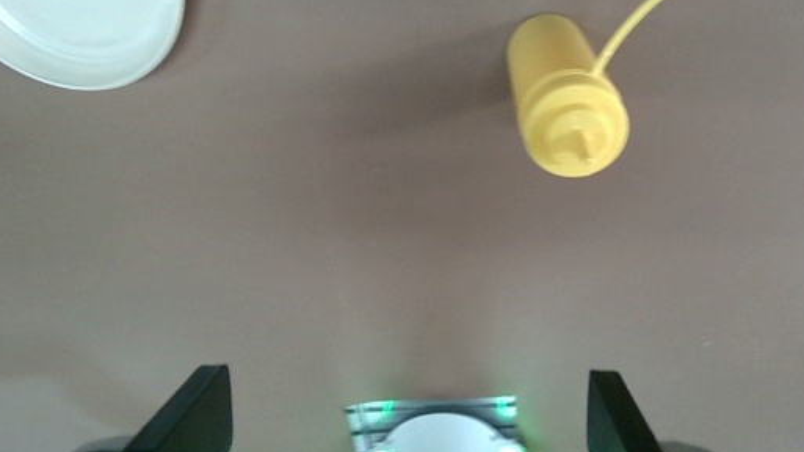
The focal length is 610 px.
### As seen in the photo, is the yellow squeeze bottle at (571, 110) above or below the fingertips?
above

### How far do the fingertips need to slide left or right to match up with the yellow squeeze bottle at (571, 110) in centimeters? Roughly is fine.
right: 8

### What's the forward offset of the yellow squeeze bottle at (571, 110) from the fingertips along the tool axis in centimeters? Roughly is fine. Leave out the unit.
20

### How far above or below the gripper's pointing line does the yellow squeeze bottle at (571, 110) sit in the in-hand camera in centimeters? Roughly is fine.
up: 7

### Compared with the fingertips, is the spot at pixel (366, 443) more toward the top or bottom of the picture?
bottom

